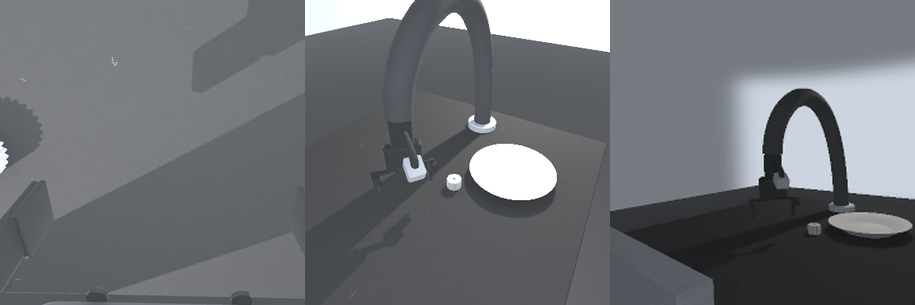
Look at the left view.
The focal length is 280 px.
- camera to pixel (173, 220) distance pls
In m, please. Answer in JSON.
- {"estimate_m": 0.190}
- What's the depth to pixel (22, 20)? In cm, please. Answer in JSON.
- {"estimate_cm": 13.7}
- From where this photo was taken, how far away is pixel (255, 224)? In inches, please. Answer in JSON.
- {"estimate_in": 7.4}
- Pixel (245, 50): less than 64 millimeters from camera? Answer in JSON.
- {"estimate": false}
